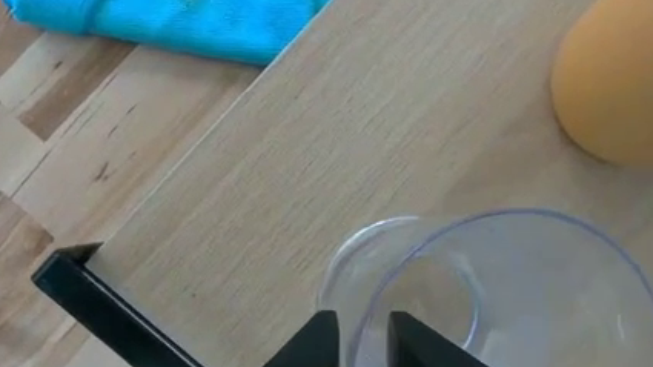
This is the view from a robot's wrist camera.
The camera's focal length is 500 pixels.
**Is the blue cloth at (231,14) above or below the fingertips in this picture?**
The blue cloth at (231,14) appears above the fingertips in the picture.

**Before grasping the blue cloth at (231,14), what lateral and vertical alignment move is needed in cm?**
About 6.6 cm to the left and 8.6 cm up.

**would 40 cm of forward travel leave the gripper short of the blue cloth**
no

